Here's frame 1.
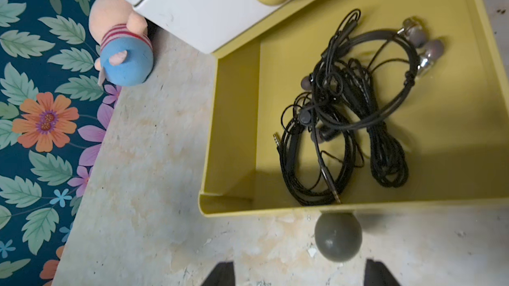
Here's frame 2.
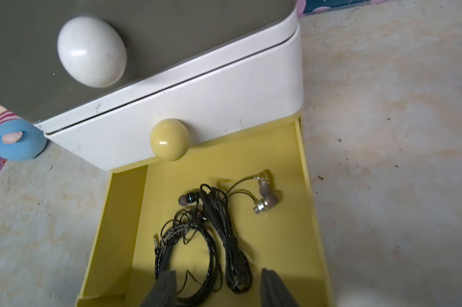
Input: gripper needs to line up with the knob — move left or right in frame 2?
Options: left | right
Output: left
